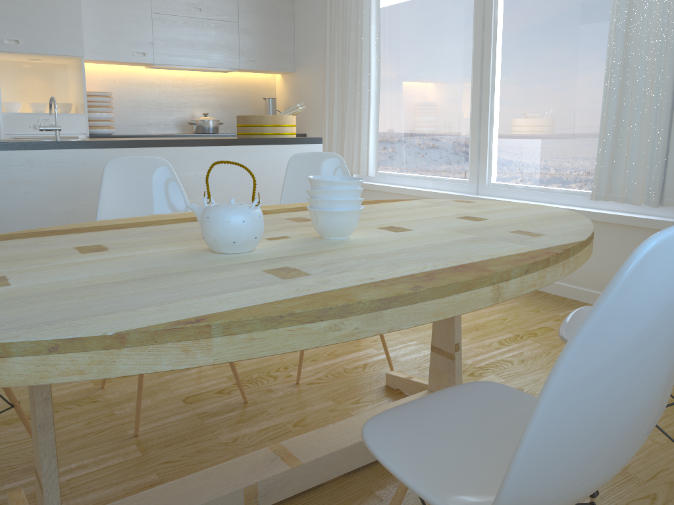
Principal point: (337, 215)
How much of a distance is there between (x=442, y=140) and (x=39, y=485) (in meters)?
3.58

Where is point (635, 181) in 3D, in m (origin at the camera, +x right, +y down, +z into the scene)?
(1.53, -0.17, 2.98)

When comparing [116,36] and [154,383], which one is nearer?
[154,383]

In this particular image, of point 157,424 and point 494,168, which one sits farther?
point 494,168

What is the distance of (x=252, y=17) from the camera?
5428 millimetres

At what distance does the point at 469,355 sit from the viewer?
261 centimetres

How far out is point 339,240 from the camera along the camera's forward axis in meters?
1.50

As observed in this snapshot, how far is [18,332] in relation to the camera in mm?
829

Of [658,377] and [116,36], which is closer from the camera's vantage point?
[658,377]

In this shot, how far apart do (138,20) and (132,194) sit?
3.08 m

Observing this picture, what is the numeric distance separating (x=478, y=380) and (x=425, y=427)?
1360mm

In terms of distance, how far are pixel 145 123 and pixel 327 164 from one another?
3.19 meters

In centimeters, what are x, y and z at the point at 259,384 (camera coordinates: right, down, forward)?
(-31, 67, 232)

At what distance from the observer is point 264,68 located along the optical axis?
557 cm

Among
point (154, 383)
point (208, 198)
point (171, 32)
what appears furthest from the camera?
point (171, 32)

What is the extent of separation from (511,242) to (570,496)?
74 centimetres

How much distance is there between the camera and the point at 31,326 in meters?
0.85

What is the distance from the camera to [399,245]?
56.4 inches

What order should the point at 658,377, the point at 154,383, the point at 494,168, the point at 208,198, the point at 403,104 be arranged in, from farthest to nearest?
1. the point at 403,104
2. the point at 494,168
3. the point at 154,383
4. the point at 208,198
5. the point at 658,377

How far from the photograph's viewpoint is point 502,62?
3.85 m

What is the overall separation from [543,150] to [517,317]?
1.14m

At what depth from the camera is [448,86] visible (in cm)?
425

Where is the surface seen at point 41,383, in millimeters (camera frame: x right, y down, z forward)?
(-412, 235, 813)
